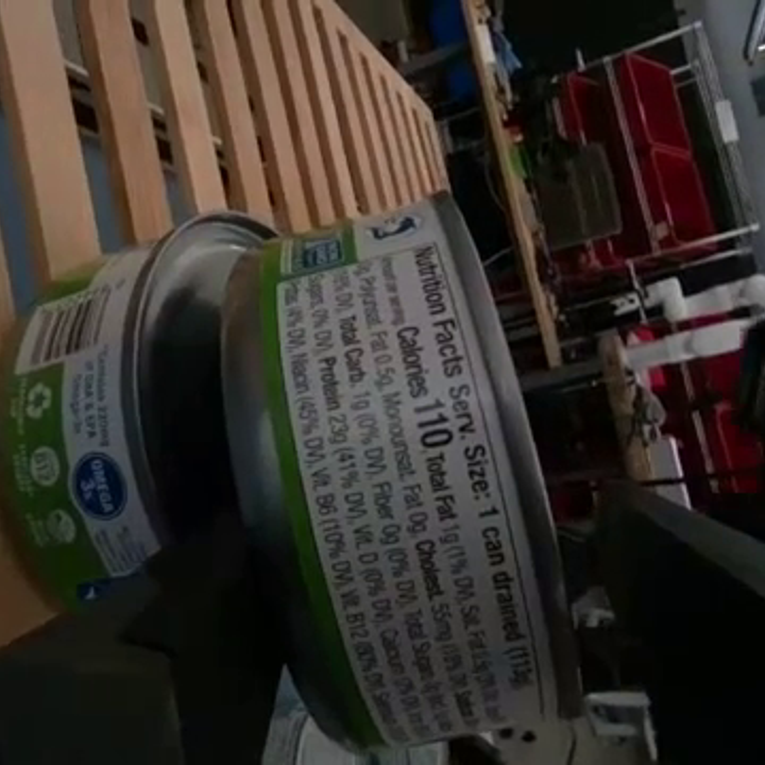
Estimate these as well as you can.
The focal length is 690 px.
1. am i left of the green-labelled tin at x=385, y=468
Nope
